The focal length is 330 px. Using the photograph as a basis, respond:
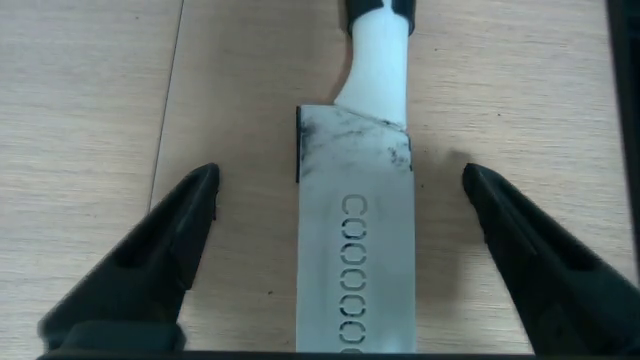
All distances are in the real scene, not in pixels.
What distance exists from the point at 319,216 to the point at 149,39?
113 millimetres

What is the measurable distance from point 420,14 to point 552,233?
0.114 metres

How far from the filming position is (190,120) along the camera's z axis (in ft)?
0.456

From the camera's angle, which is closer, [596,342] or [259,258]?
[596,342]

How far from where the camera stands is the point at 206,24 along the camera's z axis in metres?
0.149

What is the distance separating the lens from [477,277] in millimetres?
129

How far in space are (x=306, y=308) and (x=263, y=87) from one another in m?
0.092

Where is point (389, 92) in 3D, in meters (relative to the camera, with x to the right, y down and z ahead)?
(0.027, -0.033, 0.124)

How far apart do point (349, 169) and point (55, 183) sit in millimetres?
119

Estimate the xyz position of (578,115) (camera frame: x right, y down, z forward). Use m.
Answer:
(0.116, -0.029, 0.144)

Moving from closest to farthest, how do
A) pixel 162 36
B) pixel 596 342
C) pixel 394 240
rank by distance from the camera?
pixel 596 342 → pixel 394 240 → pixel 162 36

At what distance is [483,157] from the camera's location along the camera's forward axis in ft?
0.455

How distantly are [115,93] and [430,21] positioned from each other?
0.479 ft

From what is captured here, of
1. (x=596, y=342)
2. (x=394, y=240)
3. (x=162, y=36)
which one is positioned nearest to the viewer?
(x=596, y=342)

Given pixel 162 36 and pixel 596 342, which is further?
pixel 162 36

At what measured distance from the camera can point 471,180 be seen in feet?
0.392

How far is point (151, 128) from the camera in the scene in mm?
138

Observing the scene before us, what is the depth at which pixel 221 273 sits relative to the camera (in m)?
0.126

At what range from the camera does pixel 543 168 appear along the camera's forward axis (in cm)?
13.9

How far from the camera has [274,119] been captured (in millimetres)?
140

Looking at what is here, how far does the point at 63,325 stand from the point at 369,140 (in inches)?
3.90

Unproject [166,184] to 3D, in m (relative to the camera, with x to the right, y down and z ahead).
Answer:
(-0.062, 0.002, 0.133)
